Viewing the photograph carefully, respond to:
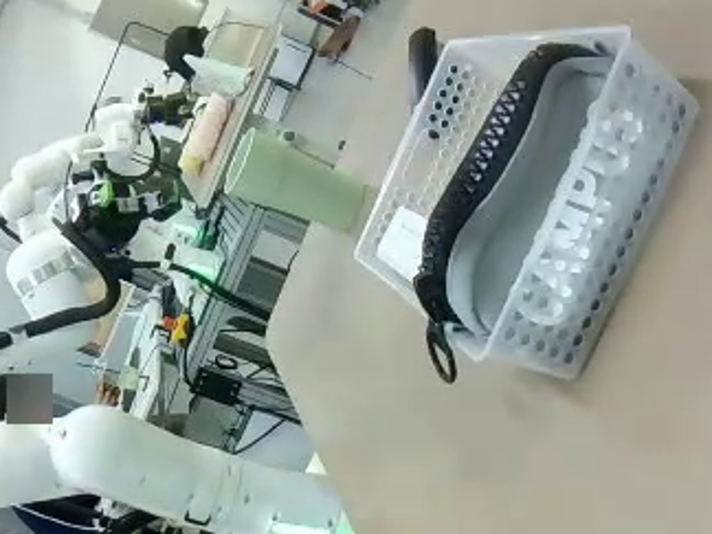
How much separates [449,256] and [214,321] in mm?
2006

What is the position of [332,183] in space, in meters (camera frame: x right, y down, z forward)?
(-0.028, -0.103, 0.978)

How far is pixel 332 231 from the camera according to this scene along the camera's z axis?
3.447ft

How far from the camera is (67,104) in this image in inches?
194.22

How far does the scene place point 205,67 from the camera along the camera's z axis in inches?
89.75

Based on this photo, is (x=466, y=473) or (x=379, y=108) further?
(x=379, y=108)

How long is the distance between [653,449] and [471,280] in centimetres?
14.7

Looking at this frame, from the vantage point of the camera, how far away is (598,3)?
23.61 inches

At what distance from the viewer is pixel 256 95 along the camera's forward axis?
2.25 meters

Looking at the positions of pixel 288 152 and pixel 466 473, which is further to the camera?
pixel 288 152

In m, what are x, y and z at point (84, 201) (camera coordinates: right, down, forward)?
(-0.384, -0.100, 1.087)

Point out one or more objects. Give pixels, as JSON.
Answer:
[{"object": "basket", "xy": [524, 45]}]

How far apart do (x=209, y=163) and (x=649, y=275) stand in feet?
6.83

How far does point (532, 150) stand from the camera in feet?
1.55

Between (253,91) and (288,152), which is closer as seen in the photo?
(288,152)

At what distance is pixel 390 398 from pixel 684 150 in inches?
14.00

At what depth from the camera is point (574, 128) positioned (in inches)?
18.82

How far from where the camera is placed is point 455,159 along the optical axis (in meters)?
0.70
